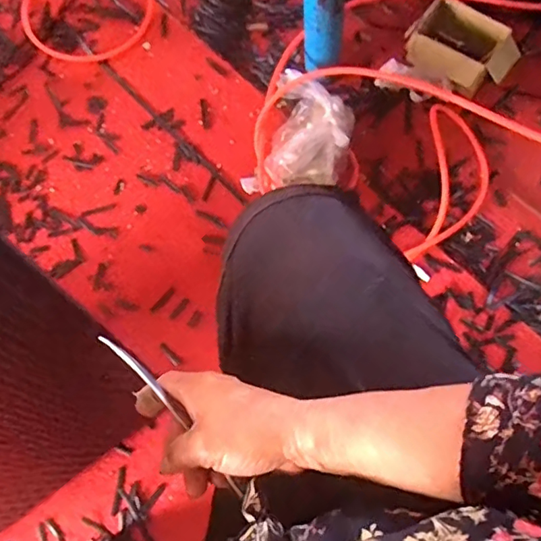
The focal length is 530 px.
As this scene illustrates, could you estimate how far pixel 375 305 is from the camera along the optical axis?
0.351 metres

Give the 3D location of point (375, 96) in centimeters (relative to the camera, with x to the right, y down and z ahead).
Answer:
(18.4, -30.6, 93.3)

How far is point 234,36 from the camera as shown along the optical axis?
97.6 cm

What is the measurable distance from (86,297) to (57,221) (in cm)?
14.6

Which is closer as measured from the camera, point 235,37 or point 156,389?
point 156,389

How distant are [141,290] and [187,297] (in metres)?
0.076

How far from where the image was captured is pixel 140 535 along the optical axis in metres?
0.736

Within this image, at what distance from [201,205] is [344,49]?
1.316 ft

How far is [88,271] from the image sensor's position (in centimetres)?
86.0

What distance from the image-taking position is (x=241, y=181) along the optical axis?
88.5 centimetres

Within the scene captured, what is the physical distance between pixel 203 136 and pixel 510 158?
1.689 feet

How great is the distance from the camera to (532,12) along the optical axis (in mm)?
904

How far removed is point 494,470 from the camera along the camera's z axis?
0.910 feet

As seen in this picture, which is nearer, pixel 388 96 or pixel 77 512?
pixel 77 512

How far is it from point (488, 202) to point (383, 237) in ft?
1.748

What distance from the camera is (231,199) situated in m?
0.877

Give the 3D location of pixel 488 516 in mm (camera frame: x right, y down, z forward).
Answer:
(111, 125, 271)

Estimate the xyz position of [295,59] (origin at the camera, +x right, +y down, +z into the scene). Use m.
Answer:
(0.045, -0.384, 0.966)

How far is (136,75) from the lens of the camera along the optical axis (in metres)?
0.940

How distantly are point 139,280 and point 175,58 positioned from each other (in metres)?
0.410

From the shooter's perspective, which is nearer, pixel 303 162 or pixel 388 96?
pixel 303 162

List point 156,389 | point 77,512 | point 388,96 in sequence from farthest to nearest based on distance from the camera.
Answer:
point 388,96, point 77,512, point 156,389

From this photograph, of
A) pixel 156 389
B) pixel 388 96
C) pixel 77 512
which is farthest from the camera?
pixel 388 96
